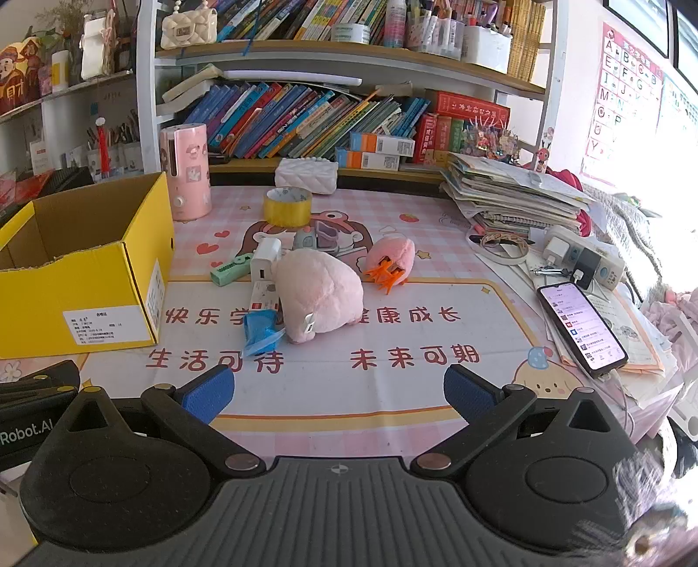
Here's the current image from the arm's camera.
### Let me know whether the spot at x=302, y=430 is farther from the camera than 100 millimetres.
Yes

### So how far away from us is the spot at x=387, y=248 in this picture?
376 millimetres

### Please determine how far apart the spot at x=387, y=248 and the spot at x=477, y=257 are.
197 millimetres

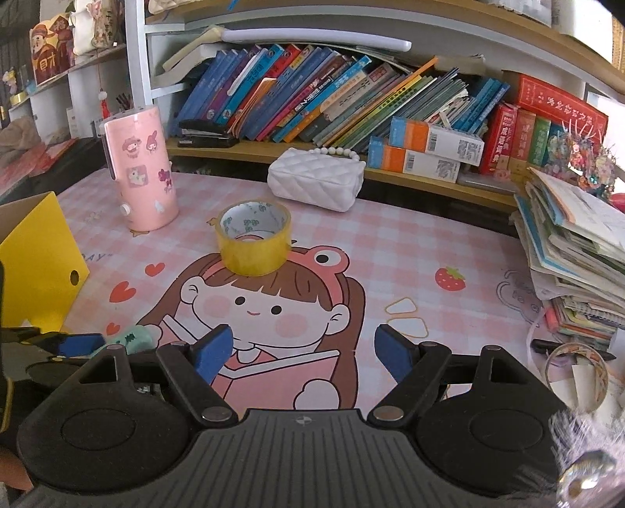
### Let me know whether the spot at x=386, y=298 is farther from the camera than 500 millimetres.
No

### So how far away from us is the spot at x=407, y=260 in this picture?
319 millimetres

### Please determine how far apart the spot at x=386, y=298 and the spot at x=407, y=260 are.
69 millimetres

